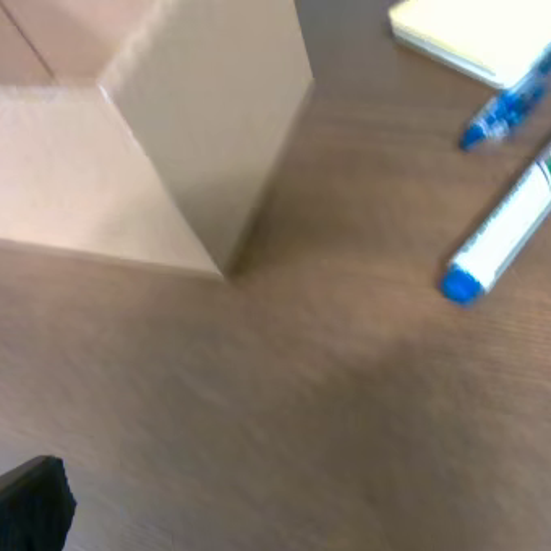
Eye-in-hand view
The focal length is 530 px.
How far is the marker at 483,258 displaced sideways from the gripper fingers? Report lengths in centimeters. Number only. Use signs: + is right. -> 6
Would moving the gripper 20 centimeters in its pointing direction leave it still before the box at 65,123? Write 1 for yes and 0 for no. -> 0
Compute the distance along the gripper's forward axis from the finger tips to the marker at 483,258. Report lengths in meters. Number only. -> 0.12
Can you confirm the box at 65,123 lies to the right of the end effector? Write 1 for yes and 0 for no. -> 0
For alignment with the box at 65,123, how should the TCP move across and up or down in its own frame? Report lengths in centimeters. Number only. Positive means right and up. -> [-8, 5]
